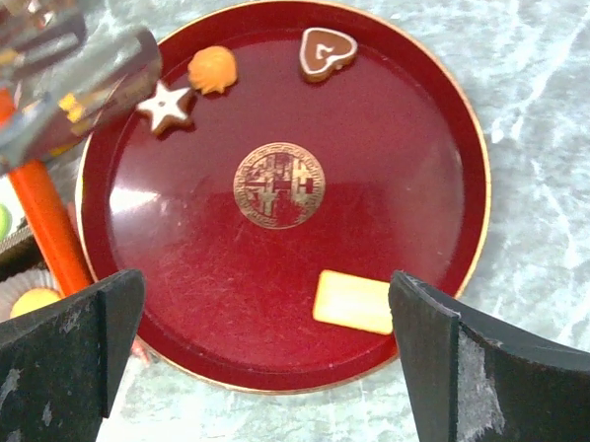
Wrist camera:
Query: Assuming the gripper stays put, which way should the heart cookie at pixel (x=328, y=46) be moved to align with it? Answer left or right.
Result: left
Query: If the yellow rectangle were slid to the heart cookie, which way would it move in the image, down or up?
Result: up
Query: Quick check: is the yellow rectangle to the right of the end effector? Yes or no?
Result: Yes.
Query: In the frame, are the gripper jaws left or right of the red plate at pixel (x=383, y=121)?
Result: left
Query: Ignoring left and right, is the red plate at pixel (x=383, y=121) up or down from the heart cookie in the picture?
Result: down
